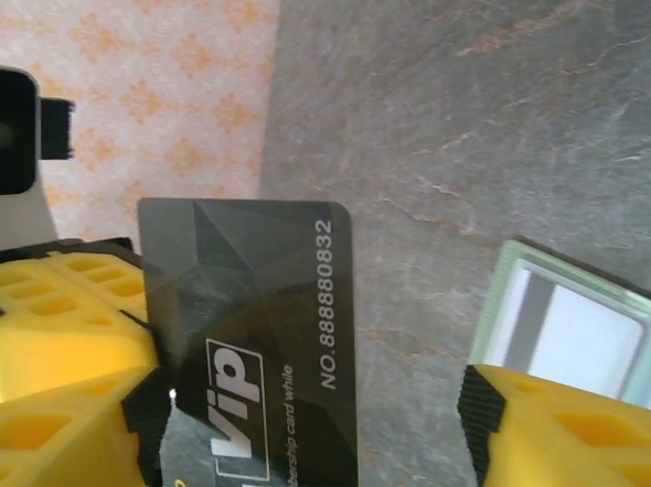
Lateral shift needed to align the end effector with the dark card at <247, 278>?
1.2 centimeters to the left
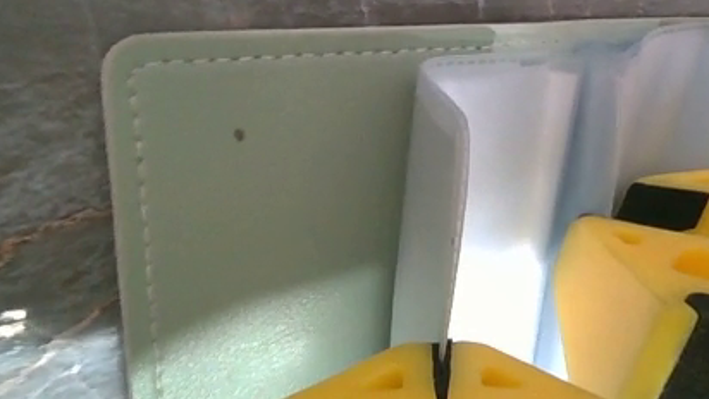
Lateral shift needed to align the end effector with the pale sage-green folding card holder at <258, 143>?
2.6 centimeters to the left
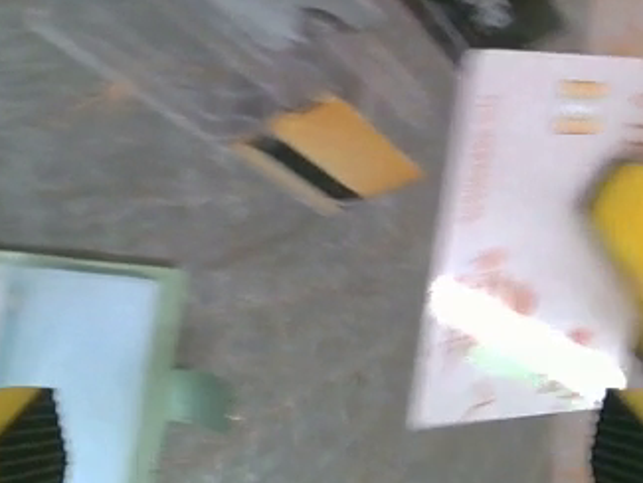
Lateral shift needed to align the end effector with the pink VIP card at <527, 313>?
4.5 centimeters to the right
